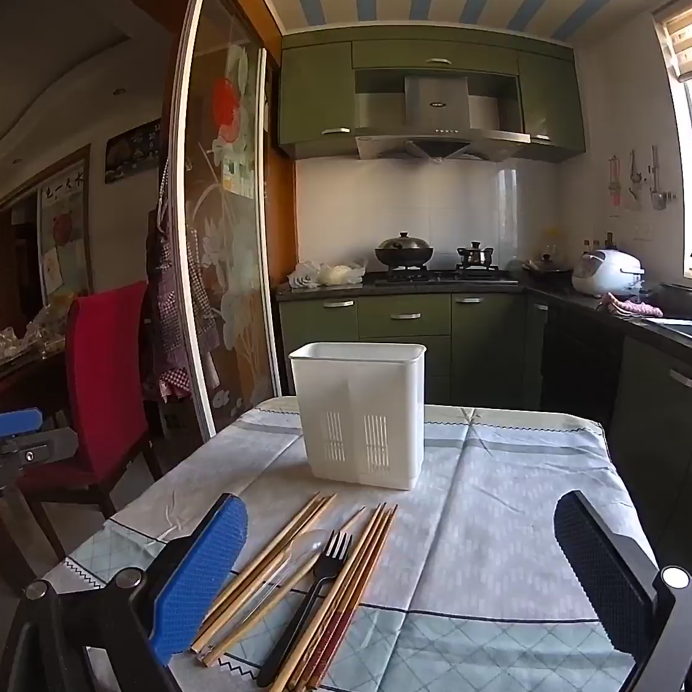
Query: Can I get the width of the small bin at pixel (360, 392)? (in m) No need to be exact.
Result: 0.14 m.
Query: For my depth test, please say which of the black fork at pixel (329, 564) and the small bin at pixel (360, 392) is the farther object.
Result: The small bin.
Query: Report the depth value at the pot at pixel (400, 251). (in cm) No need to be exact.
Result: 189 cm.
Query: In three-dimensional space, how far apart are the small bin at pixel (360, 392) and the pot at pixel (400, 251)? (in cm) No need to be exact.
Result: 168 cm.
